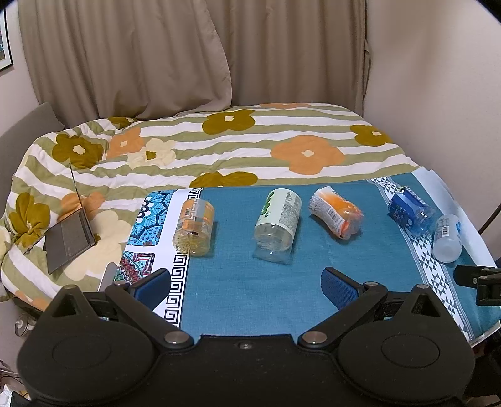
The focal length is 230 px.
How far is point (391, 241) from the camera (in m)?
0.359
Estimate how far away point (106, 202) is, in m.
0.799
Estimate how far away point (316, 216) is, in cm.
41.3
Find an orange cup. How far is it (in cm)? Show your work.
Position in the image: (335, 212)
Opposite edges: (325, 224), (347, 200)
Size in the image = √((347 − 325)² + (224 − 200)²) = 33 px
Physical size ≈ 5.3 cm
Depth = focal length × physical size ÷ size in the image = 230 × 5.3 ÷ 33 = 36.9 cm
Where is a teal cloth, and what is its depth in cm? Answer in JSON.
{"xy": [250, 287], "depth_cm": 33.0}
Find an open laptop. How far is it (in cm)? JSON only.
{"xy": [70, 235], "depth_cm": 66.7}
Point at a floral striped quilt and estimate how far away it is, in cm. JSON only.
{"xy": [250, 146], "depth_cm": 94.6}
